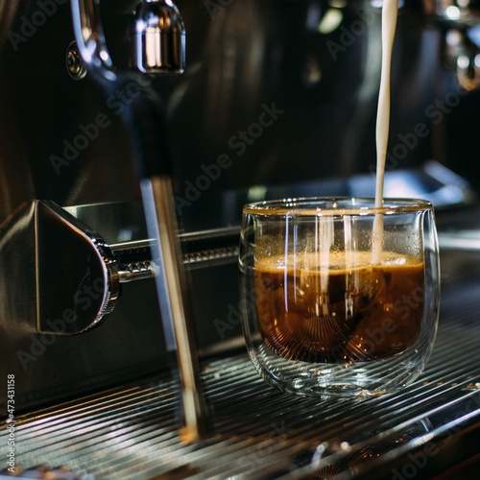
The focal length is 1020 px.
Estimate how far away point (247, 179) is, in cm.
52.3
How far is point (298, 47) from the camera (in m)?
0.54
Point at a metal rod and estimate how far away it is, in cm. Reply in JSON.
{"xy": [175, 300], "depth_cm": 35.0}
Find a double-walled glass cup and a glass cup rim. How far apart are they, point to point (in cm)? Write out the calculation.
Double-walled glass cup: pixel (339, 294), depth ≈ 41.2 cm
Glass cup rim: pixel (335, 206), depth ≈ 47.6 cm
Gap across the image ≈ 3.7 cm
Depth gap = 47.6 − 41.2 = 6.4 cm
Straight-line distance = √(gap across the image² + depth gap²) = √(3.7² + 6.4²) = 7.4 cm
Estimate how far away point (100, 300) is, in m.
0.42
